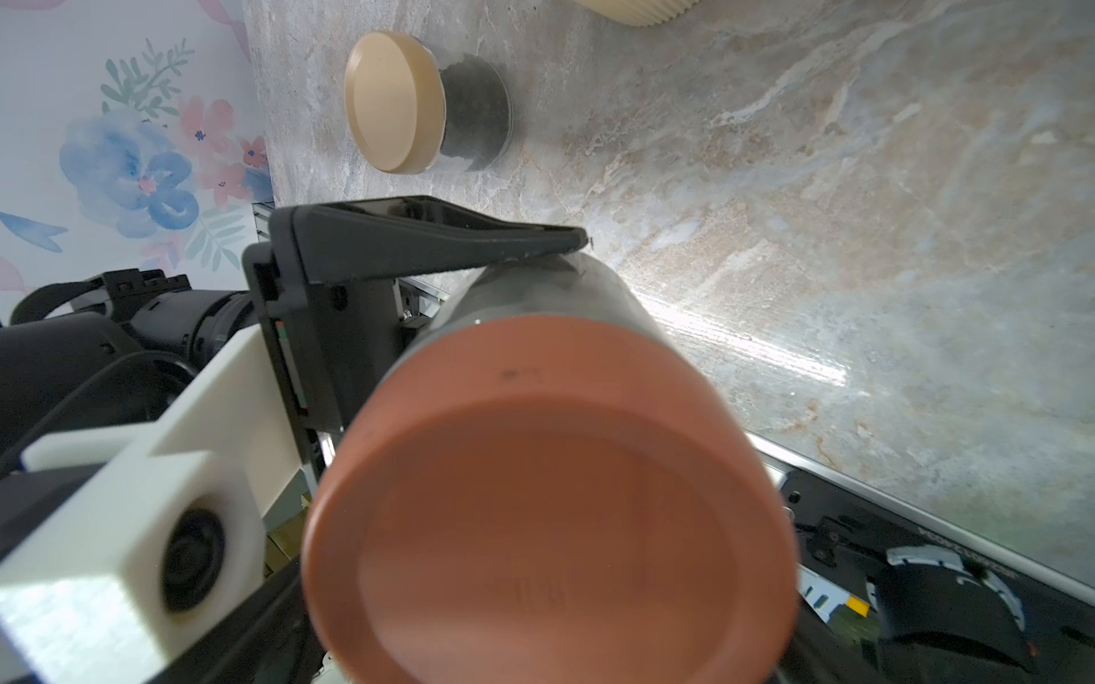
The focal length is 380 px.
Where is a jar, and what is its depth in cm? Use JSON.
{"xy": [428, 98], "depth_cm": 25.5}
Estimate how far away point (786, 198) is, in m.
0.25
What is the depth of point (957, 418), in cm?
23.3
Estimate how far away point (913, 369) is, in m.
0.24
